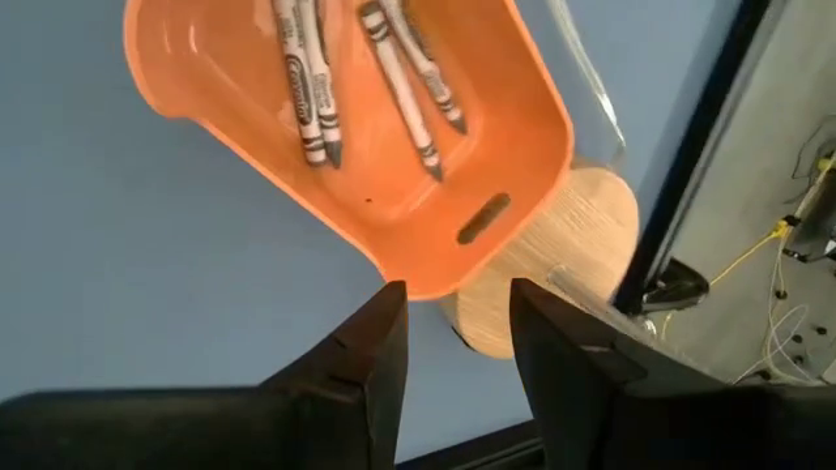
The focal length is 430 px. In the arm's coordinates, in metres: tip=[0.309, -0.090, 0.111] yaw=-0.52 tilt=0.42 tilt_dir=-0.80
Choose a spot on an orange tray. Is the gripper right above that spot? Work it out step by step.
Orange tray: pixel (353, 118)
Spot straight below the gripper: (345, 172)
Error right in the image ≈ 0.006 m
Error up in the image ≈ 0.025 m
Image right, in the arm's axes = (cos(yaw), sin(yaw)) = (cos(-0.52), sin(-0.52)) = (0.868, -0.497)
Image up, in the arm's axes = (-sin(yaw), cos(yaw)) = (0.497, 0.868)
Move = error right × image right + error up × image up = 0.006 × (0.868, -0.497) + 0.025 × (0.497, 0.868) = (0.018, 0.019) m
New position = tip + move = (0.309, -0.090) + (0.018, 0.019) = (0.327, -0.071) m
Distance to move = √(0.018² + 0.019²) = 0.026 m
Lined up (within 0.02 m)? 0.026 ≥ 0.02, so no
